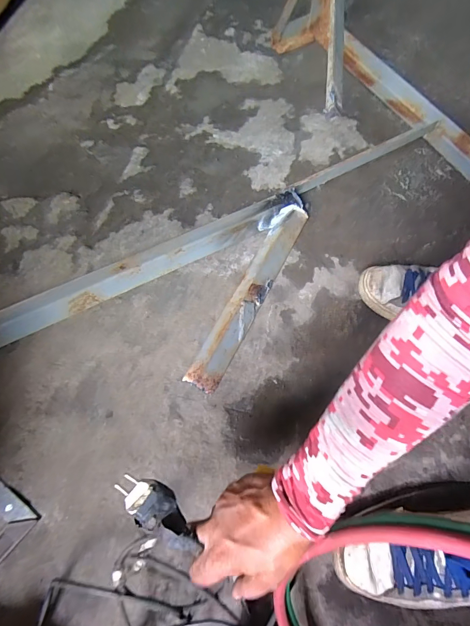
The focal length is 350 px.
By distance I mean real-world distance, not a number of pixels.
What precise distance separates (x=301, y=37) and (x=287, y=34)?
3.8 centimetres

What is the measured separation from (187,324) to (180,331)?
0.057 ft

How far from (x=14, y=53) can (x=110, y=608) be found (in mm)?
1165

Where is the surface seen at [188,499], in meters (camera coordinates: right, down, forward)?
(-0.062, 0.260, 0.485)

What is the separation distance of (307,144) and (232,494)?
68.0 cm

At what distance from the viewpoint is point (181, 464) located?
0.499 meters

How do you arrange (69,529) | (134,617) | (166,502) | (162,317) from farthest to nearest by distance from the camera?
(162,317)
(69,529)
(134,617)
(166,502)

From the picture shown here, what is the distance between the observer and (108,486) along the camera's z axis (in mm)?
492

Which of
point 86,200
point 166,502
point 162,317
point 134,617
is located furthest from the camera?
point 86,200

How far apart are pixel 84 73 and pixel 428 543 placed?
1.094 m

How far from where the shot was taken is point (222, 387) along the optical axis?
1.777 feet

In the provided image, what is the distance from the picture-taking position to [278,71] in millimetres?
824

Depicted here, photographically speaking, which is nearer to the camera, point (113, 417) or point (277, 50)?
point (113, 417)

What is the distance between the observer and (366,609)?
42.5 centimetres

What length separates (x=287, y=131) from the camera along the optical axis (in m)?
0.751

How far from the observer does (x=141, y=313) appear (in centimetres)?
59.5

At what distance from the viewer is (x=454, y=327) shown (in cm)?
22.3

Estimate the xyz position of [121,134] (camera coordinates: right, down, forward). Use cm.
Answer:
(-23.7, -38.0, 78.1)

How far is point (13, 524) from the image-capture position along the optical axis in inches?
18.68

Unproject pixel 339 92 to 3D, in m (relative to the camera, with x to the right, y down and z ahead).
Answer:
(0.144, -0.295, 0.471)

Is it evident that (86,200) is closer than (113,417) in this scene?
No

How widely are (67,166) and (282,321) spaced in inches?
21.97

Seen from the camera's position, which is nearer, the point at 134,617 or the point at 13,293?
the point at 134,617
